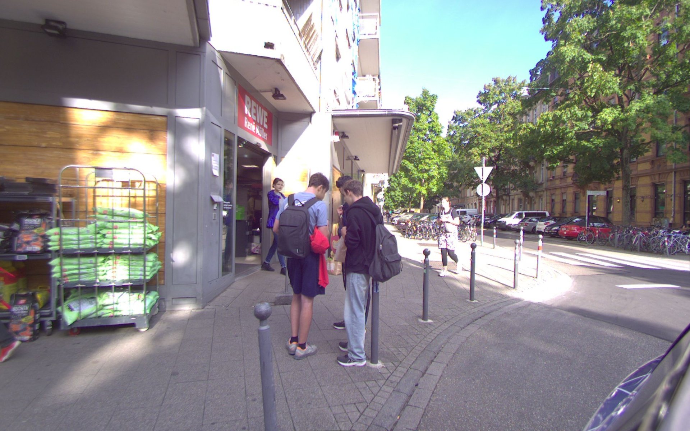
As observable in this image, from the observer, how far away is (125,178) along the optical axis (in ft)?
14.4

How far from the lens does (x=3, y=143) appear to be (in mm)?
4139

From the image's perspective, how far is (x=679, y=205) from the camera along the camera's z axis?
22739 millimetres

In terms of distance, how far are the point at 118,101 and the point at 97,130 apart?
1.41 feet

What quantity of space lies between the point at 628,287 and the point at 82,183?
9544mm

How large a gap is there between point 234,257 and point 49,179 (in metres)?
2.58

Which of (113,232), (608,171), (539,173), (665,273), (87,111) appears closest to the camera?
(113,232)

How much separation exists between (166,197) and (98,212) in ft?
2.88

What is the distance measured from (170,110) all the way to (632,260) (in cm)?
1428

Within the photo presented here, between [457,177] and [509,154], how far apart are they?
598 cm

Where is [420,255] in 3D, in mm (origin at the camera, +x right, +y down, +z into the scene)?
(2462, 1314, 10926)

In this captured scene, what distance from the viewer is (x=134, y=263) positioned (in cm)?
390

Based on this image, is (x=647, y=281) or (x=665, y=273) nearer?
(x=647, y=281)

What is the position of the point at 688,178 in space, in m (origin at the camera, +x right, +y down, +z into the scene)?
(21.70, -1.99, 22.26)

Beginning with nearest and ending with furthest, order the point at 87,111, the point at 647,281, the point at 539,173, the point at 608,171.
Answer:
the point at 87,111
the point at 647,281
the point at 608,171
the point at 539,173

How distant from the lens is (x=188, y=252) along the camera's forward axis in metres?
4.70

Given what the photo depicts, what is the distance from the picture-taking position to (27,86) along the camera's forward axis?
4178 mm

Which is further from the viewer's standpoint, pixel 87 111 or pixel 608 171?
pixel 608 171

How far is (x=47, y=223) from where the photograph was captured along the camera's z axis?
377cm

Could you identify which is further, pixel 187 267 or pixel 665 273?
pixel 665 273

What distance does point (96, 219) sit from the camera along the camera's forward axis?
12.5ft

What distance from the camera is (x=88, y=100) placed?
4344mm

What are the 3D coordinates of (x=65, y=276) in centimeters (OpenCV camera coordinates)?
(-279, 63, 362)
